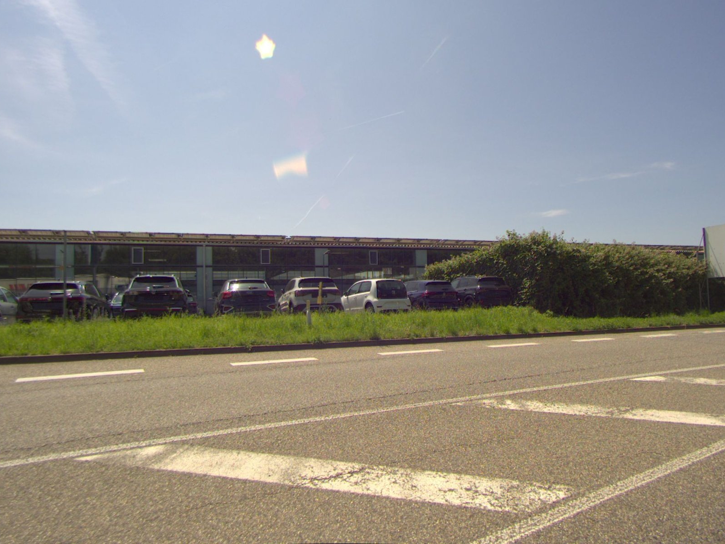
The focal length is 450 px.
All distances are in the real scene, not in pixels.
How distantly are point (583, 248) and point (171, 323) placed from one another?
1558cm

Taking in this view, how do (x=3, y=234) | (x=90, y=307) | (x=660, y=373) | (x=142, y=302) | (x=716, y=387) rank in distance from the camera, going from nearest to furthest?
1. (x=716, y=387)
2. (x=660, y=373)
3. (x=90, y=307)
4. (x=142, y=302)
5. (x=3, y=234)

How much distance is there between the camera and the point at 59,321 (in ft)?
31.0

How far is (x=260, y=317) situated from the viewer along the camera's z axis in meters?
10.9

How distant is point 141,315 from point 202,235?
17.7m

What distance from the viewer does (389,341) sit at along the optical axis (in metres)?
10.3

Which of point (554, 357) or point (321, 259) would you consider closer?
point (554, 357)

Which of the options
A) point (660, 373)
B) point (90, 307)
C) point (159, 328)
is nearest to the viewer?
point (660, 373)

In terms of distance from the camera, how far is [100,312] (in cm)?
1072

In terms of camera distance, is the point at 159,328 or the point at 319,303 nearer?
the point at 159,328

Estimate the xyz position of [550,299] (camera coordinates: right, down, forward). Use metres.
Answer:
(7.44, 1.05, 18.04)

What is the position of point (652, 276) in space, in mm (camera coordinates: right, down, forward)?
(12451, 187, 19687)

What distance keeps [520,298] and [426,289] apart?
4.65m

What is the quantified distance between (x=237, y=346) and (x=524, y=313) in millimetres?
8868

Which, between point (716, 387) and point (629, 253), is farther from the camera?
point (629, 253)

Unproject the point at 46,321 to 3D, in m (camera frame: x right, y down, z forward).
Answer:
(-6.80, 1.03, 9.34)

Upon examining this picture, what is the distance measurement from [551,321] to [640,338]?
2436 millimetres

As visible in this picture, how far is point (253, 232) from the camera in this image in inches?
1186

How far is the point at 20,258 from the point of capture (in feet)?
78.9

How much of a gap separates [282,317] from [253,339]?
6.68ft

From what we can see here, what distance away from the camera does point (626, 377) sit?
6.86 meters

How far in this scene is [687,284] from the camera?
22403 millimetres

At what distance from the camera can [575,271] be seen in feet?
58.8
